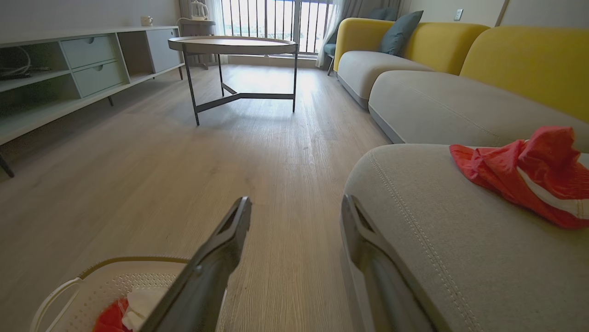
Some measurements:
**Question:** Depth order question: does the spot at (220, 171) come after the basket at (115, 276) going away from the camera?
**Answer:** yep

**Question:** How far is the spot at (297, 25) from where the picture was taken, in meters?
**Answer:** about 3.393m

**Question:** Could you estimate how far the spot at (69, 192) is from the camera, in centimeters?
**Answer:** about 86.7cm

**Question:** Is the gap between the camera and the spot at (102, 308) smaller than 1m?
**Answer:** yep

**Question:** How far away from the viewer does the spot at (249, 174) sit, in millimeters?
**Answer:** about 1009mm

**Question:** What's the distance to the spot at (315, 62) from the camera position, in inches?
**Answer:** about 136.2in

